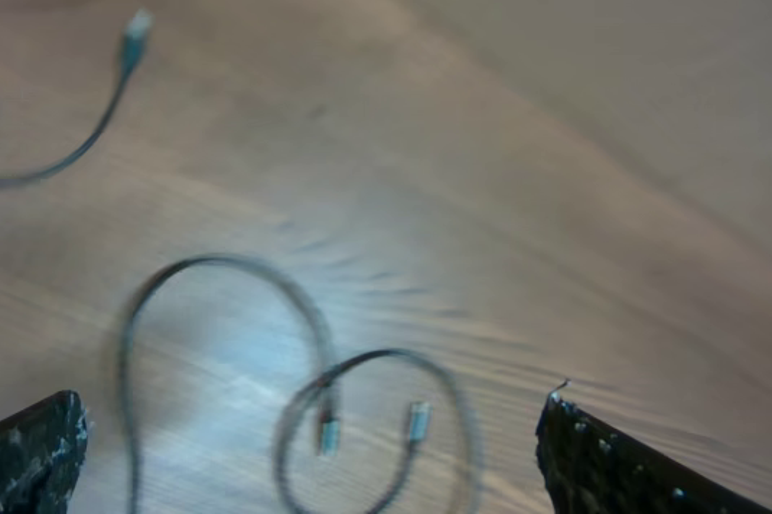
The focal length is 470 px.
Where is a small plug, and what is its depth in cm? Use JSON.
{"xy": [419, 425], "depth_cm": 38.1}
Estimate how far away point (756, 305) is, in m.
0.56
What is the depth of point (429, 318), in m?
0.40
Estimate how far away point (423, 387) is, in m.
0.39
